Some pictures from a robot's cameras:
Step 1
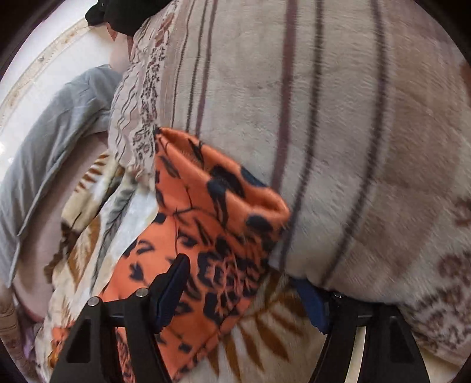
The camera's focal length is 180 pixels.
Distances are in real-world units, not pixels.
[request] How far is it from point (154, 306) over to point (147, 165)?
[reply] 17.6 cm
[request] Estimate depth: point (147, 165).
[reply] Depth: 19.4 cm.
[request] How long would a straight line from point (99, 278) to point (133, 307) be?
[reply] Roughly 22.0 cm in a straight line.
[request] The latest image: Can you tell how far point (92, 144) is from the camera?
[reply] Estimated at 30.2 cm.
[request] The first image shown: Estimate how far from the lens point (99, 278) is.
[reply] Point (99, 278) sits about 19.3 cm away.
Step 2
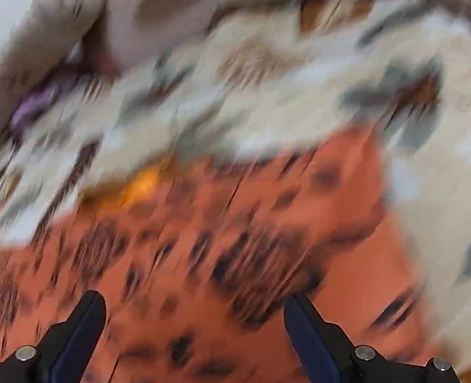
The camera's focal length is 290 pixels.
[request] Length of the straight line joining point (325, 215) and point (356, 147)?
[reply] Straight line: 6.5 cm.
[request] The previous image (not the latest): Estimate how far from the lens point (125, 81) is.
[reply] That's 22.9 cm.
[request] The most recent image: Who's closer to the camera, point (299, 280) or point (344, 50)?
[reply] Point (299, 280) is the nearer one.
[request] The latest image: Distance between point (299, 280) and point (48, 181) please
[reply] 46.4 cm
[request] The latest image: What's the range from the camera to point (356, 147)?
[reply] I'd say 21.8 cm.
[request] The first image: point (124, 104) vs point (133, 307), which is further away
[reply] That's point (124, 104).
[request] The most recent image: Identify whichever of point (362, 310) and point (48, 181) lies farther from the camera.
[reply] That would be point (48, 181).
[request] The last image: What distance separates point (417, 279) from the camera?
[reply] Maybe 14.2 cm.
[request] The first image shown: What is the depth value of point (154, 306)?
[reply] I'd estimate 6.3 cm.
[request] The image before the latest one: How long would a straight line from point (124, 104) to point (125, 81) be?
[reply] Somewhere around 6.7 cm.
